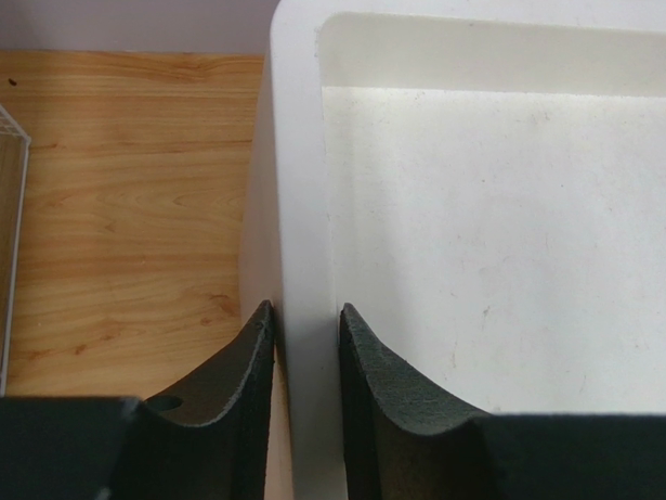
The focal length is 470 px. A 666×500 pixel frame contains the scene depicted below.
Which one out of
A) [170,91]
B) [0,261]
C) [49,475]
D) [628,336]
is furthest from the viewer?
[170,91]

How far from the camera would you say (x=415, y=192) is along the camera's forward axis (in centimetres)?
18.9

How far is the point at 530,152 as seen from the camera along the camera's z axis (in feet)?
0.67

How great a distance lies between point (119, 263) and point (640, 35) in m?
0.36

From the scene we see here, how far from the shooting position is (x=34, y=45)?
0.40 meters

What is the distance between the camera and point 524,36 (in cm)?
17.2

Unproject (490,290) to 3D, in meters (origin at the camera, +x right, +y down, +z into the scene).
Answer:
(0.062, 0.016, 0.186)

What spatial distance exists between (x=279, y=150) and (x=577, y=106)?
0.15 metres

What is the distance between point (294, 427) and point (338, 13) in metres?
0.13

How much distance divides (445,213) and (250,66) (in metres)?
0.32

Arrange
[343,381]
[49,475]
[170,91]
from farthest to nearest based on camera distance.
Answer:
[170,91]
[343,381]
[49,475]

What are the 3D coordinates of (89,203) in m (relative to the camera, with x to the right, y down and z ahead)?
(-0.202, -0.039, 0.377)

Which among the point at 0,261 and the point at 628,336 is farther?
the point at 0,261

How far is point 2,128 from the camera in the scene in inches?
14.24

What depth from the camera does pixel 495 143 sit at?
0.20 m

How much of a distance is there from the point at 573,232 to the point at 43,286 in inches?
14.28

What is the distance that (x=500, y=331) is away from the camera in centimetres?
18.3

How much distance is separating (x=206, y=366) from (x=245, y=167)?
0.34m

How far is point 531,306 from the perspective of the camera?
0.19 m

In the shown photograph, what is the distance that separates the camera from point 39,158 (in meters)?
0.38

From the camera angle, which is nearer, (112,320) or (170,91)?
(112,320)

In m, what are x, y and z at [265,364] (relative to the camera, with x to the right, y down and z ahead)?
(-0.015, 0.026, 0.104)
